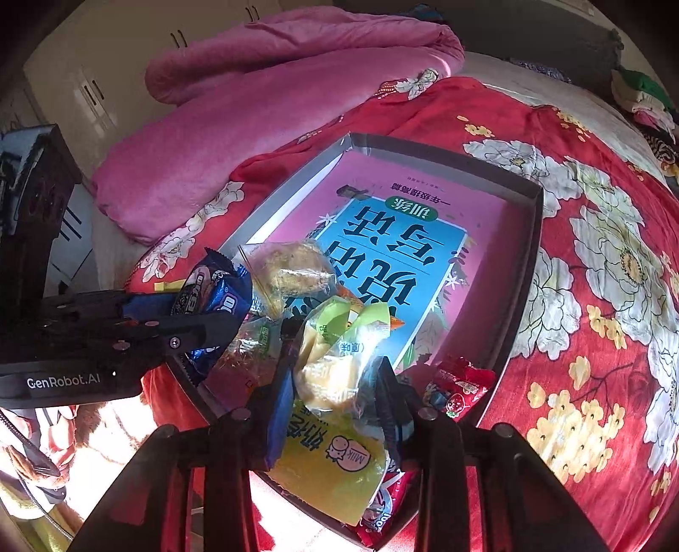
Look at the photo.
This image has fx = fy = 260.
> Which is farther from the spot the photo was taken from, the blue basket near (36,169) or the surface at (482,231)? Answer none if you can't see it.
none
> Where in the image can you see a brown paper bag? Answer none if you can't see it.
none
> Say how far the surface at (460,248) is from the grey box lid near (526,254). Answer none if you can't see it.
5.6 cm
> Point to a blue Oreo pack, then give the depth in cm. Answer none if you can't see it.
(211,292), 12.8 cm
> Does the photo show a yellow milk-candy bag? (yes/no)
Yes
> How far away from the viewer does the surface at (465,367) sit?
12.9 cm
